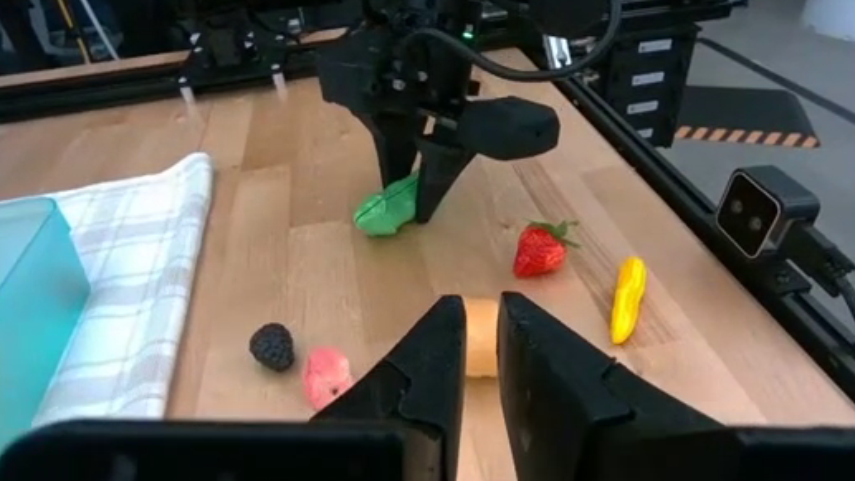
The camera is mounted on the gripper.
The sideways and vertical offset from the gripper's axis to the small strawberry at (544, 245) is 58 millimeters to the right and 68 millimeters down.
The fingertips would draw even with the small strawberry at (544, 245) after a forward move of 213 millimeters.
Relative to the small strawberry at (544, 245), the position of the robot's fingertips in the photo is lower.
